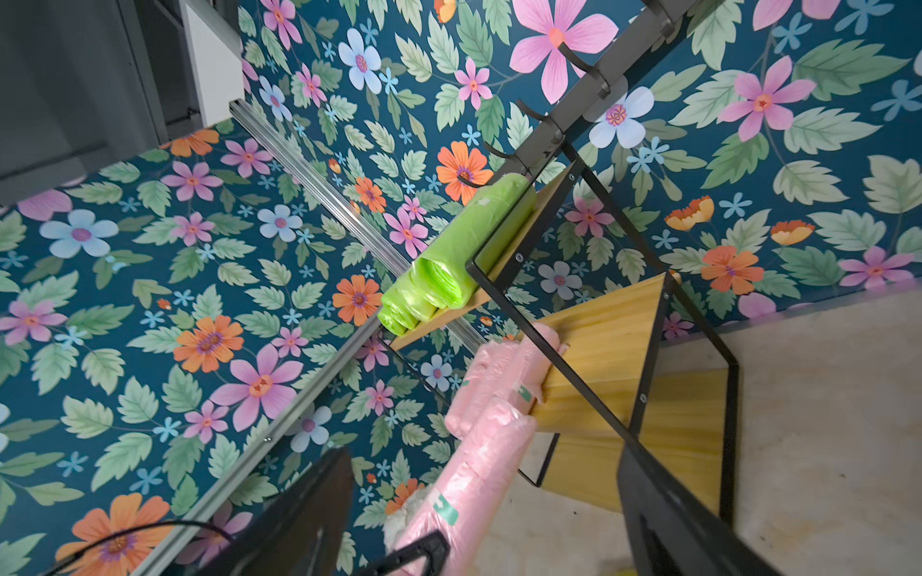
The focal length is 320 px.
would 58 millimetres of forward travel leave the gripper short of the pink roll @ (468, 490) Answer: yes
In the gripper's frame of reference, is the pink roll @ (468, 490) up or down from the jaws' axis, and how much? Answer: down by 144 millimetres
